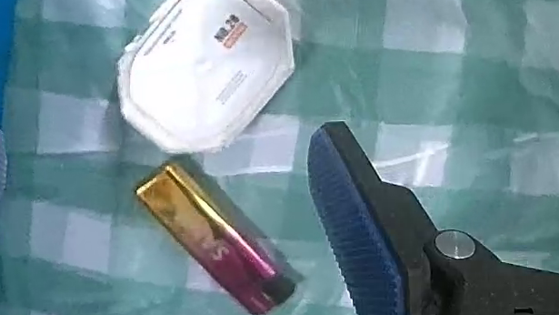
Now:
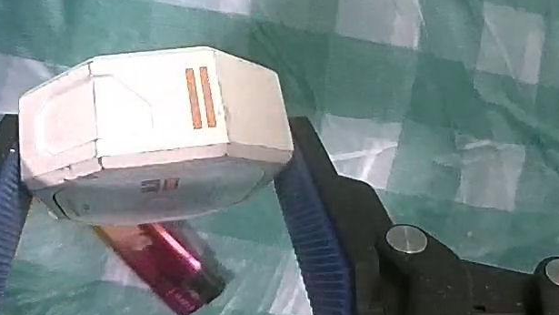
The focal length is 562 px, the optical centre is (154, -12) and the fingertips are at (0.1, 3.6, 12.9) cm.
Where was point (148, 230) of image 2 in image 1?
[225, 240]
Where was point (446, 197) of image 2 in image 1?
[498, 187]
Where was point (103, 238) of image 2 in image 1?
[184, 251]
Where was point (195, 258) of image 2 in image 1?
[268, 262]
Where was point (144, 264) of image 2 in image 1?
[222, 271]
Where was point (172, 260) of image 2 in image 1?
[247, 266]
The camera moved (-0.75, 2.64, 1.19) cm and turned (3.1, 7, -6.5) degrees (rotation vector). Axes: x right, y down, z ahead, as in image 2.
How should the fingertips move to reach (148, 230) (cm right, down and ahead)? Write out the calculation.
Same point in image 1: (225, 240)
Lens distortion: too large to triangulate
Estimated depth ≈ 19.1 cm
Right of the camera ≈ -0.2 cm
Down from the camera ≈ 8.8 cm
From the fingertips = (right, down, depth) − fingertips = (-0.2, 8.8, 19.1) − (0.1, 3.6, 12.9) = (-0.3, 5.2, 6.2) cm
Between the fingers? no
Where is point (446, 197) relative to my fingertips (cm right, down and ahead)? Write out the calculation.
Same point in image 1: (498, 187)
Lens distortion: too large to triangulate
Estimated depth ≈ 19.7 cm
Right of the camera ≈ 12.0 cm
Down from the camera ≈ 8.6 cm
From the fingertips = (right, down, depth) − fingertips = (12.0, 8.6, 19.7) − (0.1, 3.6, 12.9) = (11.9, 5.0, 6.8) cm
Between the fingers? no
